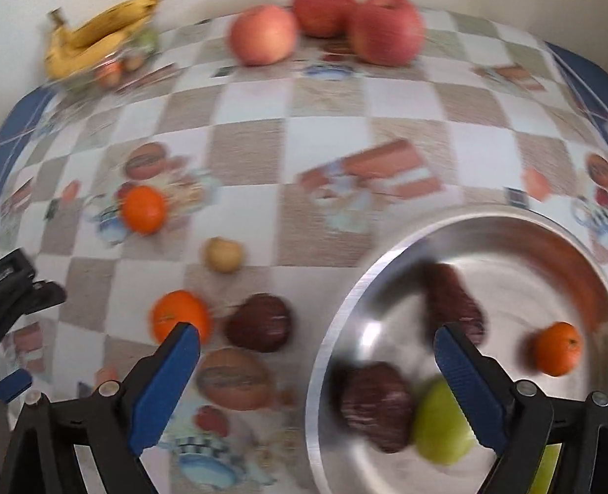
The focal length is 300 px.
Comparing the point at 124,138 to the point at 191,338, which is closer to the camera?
the point at 191,338

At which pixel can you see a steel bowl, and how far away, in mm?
[341,312], 156 mm

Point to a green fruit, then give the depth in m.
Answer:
(440, 425), 0.126 m

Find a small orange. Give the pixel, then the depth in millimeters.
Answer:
[556, 348], 134 millimeters

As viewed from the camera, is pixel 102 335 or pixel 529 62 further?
pixel 529 62

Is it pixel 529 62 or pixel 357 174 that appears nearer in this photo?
pixel 357 174

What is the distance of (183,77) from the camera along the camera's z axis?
0.968ft

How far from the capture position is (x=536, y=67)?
0.841 feet

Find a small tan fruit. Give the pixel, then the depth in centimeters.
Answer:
(223, 254), 18.8 centimeters

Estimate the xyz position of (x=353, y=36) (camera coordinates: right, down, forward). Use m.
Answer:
(0.048, -0.212, 0.247)

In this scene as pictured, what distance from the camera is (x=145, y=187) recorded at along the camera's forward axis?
0.21 metres

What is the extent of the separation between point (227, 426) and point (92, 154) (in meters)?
0.31

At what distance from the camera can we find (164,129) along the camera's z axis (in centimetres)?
26.2

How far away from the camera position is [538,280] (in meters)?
0.17

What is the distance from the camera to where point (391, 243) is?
165mm

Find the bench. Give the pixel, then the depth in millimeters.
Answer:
[326,110], 240 millimeters

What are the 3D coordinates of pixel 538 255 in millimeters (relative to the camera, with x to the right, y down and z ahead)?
(166, 7, 167)

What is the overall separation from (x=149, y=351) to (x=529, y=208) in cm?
31.2

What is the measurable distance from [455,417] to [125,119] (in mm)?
399

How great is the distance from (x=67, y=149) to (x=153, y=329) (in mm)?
296

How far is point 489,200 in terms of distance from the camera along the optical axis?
19.8cm

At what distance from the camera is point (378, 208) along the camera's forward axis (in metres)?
0.21
